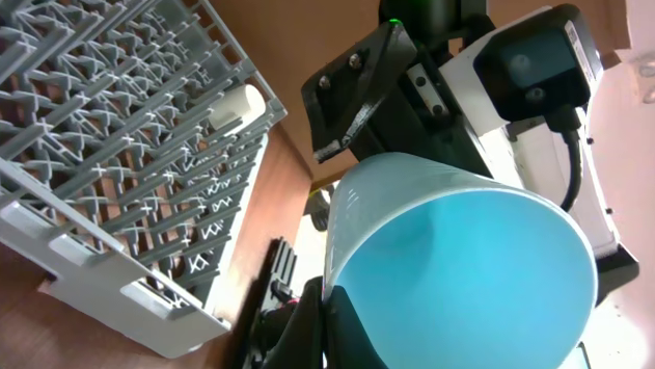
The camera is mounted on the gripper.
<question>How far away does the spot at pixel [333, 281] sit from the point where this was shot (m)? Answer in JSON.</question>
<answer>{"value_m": 0.086}</answer>
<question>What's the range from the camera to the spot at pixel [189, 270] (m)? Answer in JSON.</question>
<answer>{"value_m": 0.440}</answer>
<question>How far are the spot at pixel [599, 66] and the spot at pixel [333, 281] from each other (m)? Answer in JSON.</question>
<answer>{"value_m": 0.180}</answer>
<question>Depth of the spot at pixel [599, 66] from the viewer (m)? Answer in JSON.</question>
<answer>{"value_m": 0.169}</answer>
